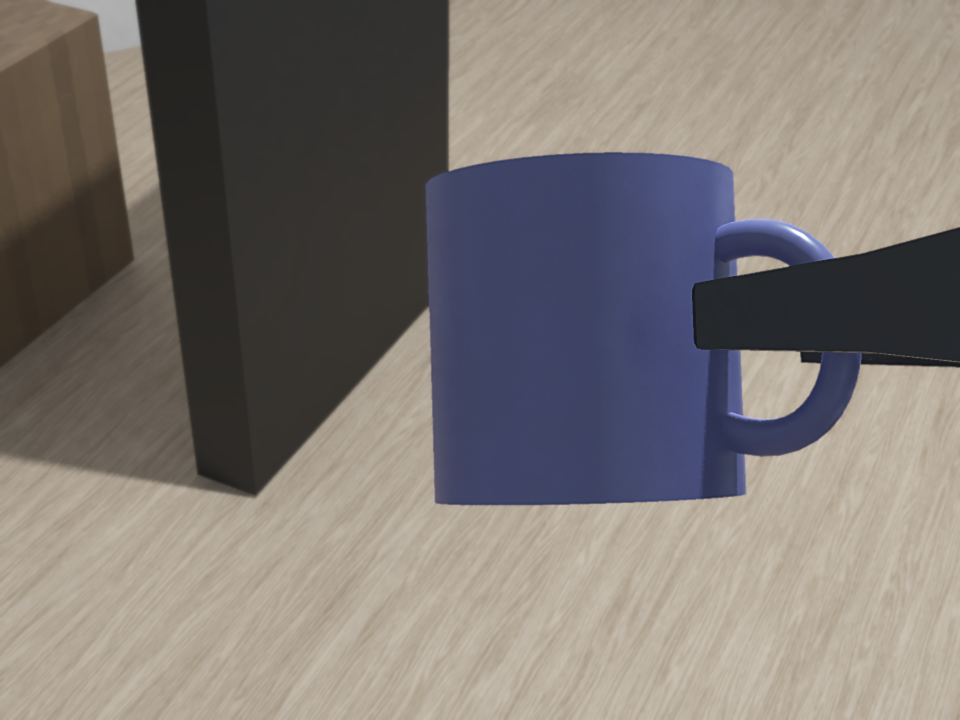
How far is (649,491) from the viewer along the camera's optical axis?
380 mm

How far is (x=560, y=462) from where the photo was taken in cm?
38.0

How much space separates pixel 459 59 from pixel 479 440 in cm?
219.3

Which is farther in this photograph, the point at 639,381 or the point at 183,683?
the point at 183,683

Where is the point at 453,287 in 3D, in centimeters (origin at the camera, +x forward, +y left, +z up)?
(40.1, 0.7, 2.0)

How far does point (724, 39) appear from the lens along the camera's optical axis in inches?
102.29

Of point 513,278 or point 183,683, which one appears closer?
point 513,278

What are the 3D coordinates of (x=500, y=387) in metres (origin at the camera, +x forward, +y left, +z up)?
(0.387, -0.005, -0.007)

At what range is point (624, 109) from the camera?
238.3cm

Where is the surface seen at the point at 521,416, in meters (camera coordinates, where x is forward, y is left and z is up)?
(0.384, -0.011, -0.015)

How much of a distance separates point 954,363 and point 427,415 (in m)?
1.353

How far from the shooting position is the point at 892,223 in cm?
211.8

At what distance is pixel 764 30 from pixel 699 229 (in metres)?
2.346

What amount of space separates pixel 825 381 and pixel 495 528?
1.240m

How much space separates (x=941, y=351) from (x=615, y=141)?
2006 millimetres

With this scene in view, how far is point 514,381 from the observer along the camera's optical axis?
0.385 metres

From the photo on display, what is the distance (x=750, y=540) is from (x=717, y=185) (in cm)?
124.0

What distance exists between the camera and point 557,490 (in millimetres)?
380

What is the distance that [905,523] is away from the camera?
1622 millimetres

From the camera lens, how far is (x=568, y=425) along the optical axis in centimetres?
38.0
